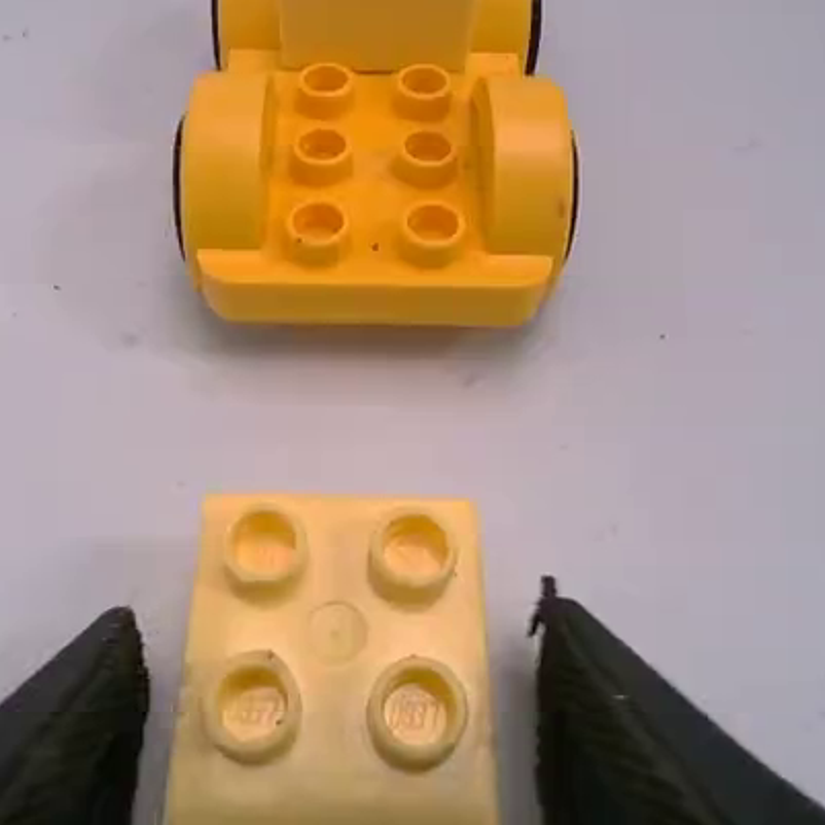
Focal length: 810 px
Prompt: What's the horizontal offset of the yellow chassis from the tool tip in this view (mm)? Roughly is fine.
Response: right: 5 mm

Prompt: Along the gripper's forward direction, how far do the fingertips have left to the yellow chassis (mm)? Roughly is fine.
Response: 49 mm

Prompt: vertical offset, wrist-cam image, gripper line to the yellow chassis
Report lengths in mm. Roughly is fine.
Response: up: 43 mm

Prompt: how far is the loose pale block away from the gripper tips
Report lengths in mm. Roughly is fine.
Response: 13 mm

